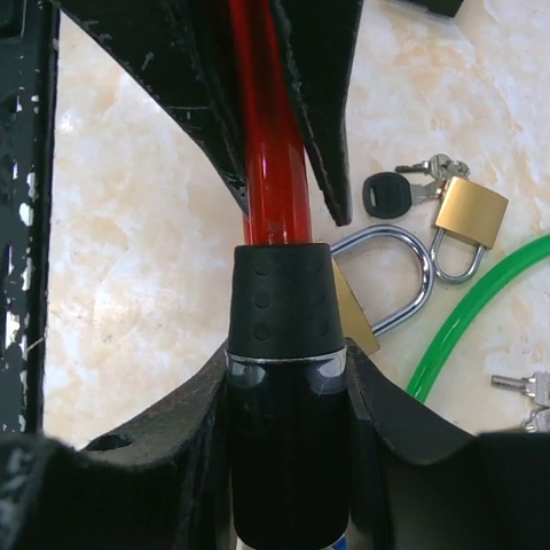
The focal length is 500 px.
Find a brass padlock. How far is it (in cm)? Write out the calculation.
Pixel: (472, 205)
Edges: (448, 281), (479, 185)
Span in pixels = sqrt((479 - 448)^2 + (281 - 185)^2) = 101 px
Actual span: about 5.7 cm
Distance = focal length * actual span / span in pixels = 500 * 5.7 / 101 = 28.2 cm
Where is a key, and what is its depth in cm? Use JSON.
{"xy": [536, 386], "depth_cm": 28.2}
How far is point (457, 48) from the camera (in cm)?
30.4
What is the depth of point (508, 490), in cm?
3.4
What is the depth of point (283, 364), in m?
0.096
